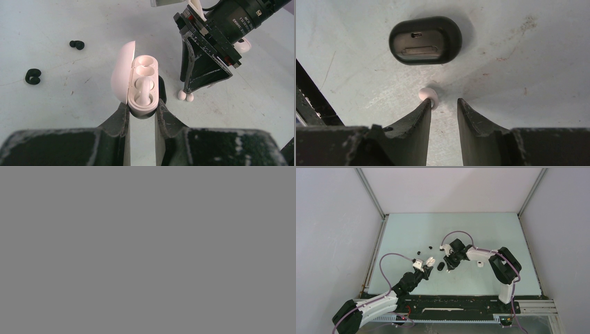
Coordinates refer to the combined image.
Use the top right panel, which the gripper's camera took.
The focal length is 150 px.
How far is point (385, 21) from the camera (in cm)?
15.0
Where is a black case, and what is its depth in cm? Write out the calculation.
Position in the image: (425, 40)
Endpoints: (422, 18), (428, 64)
Span in pixels = sqrt((428 - 422)^2 + (64 - 18)^2) = 46 px
Real span: about 3.8 cm
Depth = focal length * real span / span in pixels = 150 * 3.8 / 46 = 12.4 cm
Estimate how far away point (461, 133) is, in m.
0.121
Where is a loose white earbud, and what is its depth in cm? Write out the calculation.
Position in the image: (427, 95)
Endpoints: (420, 88), (438, 104)
Span in pixels = sqrt((438 - 420)^2 + (104 - 88)^2) = 24 px
Real span: about 2.5 cm
Depth = focal length * real span / span in pixels = 150 * 2.5 / 24 = 15.6 cm
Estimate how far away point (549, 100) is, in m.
0.127
